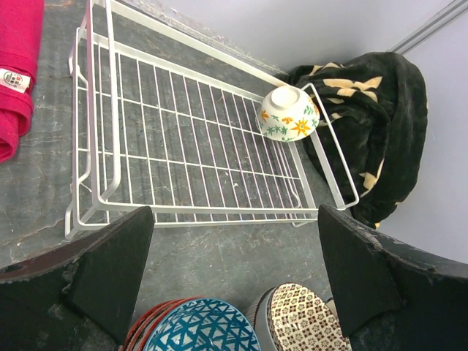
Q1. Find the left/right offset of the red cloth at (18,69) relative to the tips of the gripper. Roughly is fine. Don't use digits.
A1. twenty-four centimetres to the left

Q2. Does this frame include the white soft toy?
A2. no

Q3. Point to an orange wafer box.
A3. not visible

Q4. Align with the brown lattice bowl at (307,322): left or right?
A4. right

